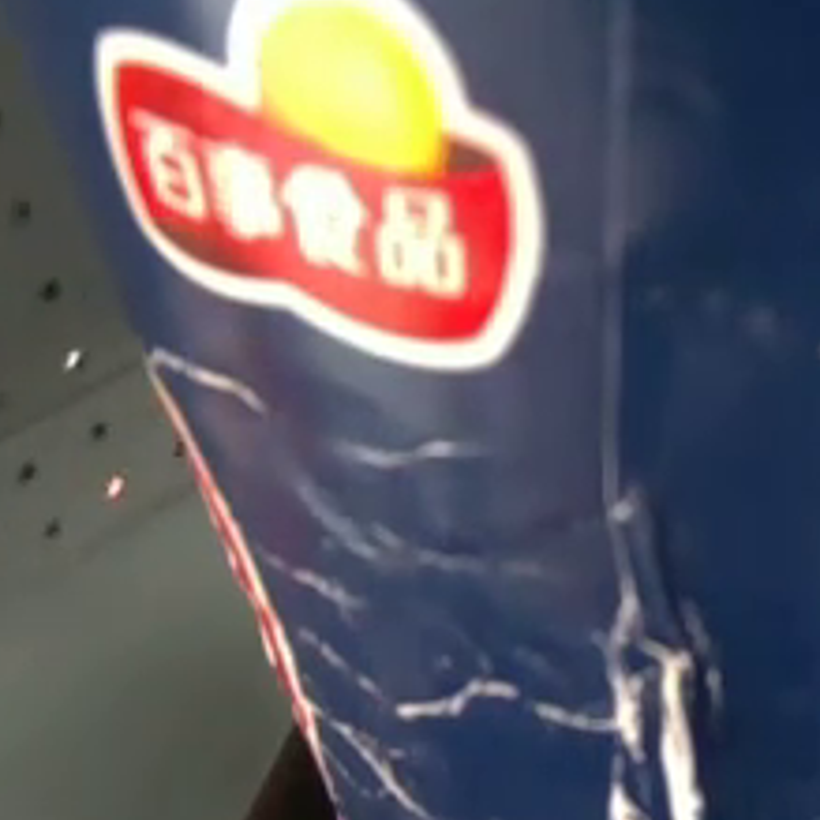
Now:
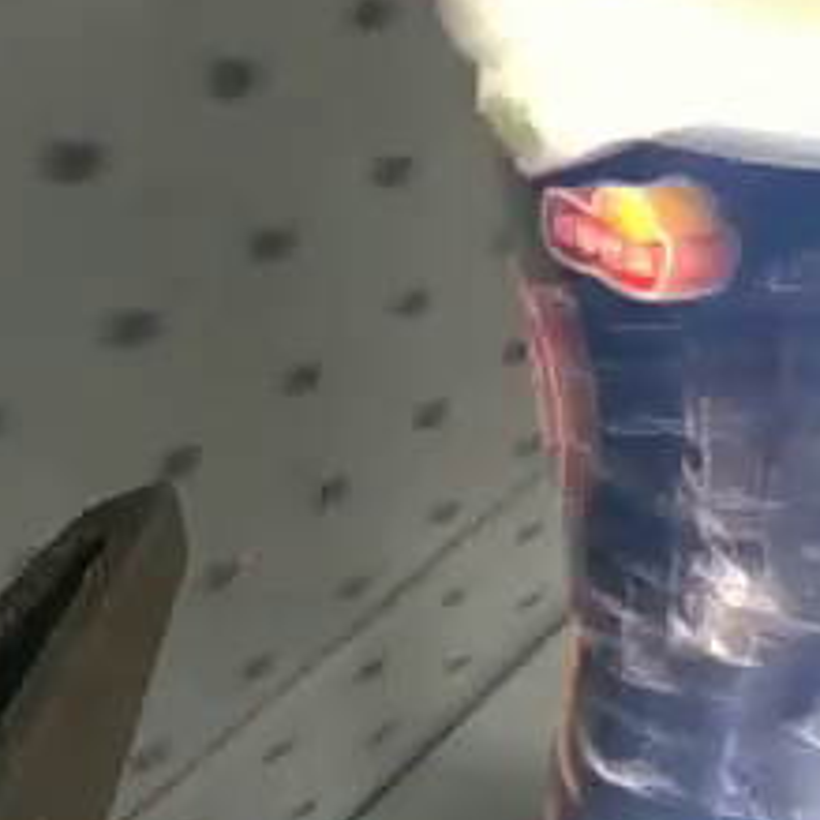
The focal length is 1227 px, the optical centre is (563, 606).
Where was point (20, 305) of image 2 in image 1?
[16, 63]
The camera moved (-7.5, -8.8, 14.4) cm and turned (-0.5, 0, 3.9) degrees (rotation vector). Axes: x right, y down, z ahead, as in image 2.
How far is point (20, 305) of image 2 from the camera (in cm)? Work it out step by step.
Same point in image 1: (16, 63)
Lens distortion: small
Corrected for the turn = (16, 63) rotated by (0.5, 0, -3.9) degrees = (-22, 89)
Parallax in y = 89 - 305 = -216 px
Pixels from centre = 89 - 606 = -517 px
Depth = (focal length × move down - pixels from centre × move ahead) / parallax = (1227 × (-8.8) - (-517) × 14.4) / (-216) = (-10797.6 - (-7444.8)) / (-216) = -3352.8 / (-216) = 15.5 cm
